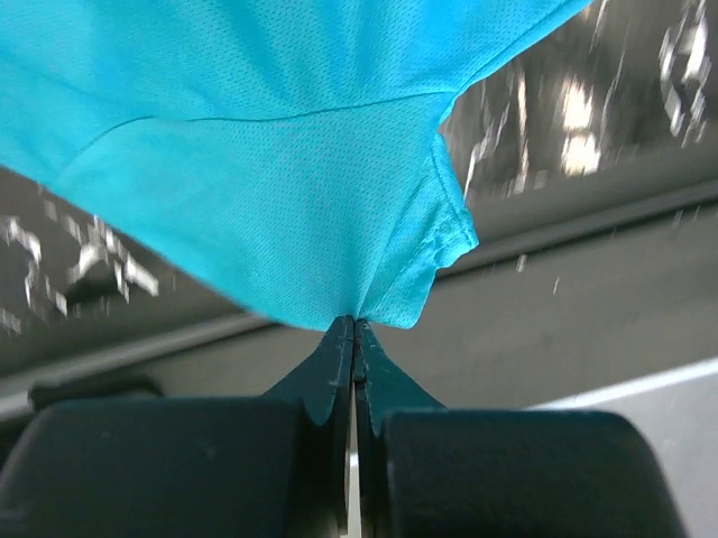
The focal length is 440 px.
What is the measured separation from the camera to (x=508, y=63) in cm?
18.2

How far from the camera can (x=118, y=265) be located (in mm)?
212

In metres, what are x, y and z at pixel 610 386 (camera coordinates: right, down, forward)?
(0.168, 0.076, 0.290)

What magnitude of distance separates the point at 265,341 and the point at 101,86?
14.2cm

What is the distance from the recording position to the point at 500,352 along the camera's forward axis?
0.26m

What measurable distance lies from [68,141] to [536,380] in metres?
0.28

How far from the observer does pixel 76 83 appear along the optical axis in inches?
6.56

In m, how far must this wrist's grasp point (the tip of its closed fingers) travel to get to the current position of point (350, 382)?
0.06

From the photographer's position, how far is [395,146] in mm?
169

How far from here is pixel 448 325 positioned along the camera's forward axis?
25.0cm

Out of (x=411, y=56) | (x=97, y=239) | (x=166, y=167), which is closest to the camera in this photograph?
(x=411, y=56)

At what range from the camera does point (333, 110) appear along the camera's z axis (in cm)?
17.0

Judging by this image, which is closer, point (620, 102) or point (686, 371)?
point (620, 102)

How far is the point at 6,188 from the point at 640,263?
31.6 cm

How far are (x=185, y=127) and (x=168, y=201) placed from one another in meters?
0.03

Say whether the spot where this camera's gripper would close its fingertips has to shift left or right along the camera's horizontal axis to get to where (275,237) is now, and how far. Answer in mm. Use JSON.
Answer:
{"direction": "left", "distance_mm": 34}

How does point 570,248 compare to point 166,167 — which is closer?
point 166,167

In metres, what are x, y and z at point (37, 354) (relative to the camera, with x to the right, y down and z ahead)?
(-0.176, 0.045, 0.236)

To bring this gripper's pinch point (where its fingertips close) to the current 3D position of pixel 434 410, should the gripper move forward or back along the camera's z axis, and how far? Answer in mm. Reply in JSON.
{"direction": "back", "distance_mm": 115}

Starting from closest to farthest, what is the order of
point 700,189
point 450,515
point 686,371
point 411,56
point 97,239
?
point 450,515, point 411,56, point 97,239, point 700,189, point 686,371

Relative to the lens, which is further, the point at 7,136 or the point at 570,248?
the point at 570,248

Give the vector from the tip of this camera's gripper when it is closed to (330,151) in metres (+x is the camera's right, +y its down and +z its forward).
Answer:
(-0.010, -0.067, 0.023)

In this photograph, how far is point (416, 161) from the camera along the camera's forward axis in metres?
0.17

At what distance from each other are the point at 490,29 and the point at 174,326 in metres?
0.20

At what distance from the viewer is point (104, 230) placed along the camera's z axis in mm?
202

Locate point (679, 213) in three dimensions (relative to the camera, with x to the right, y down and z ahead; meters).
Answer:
(0.169, -0.032, 0.229)

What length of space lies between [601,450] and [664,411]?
0.36m
